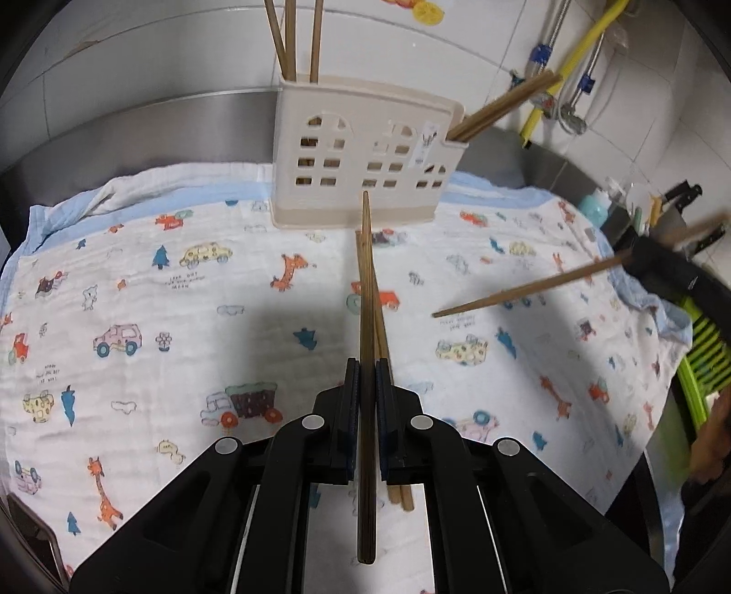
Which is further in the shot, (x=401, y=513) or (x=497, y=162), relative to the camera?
(x=497, y=162)

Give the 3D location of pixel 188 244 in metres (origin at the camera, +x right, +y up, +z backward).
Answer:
(-0.170, 0.048, -0.223)

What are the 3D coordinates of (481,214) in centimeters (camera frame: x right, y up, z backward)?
(16.7, 11.9, -38.2)

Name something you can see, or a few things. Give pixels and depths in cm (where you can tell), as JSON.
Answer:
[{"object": "cream holder", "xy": [365, 150], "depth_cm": 22.0}, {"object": "chopstick", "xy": [365, 291]}, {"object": "printed cloth", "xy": [138, 282], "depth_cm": 18.4}]

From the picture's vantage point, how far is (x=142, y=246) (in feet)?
0.676

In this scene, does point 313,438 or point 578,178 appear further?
point 578,178

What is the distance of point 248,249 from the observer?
9.32 inches

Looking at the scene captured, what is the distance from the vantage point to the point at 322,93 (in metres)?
0.167

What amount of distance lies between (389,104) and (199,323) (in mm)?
224

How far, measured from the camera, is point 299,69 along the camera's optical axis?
25.0cm

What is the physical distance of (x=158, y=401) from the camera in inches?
5.42

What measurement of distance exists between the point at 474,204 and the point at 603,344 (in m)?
0.285

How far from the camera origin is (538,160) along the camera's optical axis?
47.1 cm

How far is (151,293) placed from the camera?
18.2cm

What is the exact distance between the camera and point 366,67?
27.2 cm

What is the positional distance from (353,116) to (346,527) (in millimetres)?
285

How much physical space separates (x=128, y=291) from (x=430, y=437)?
250 mm
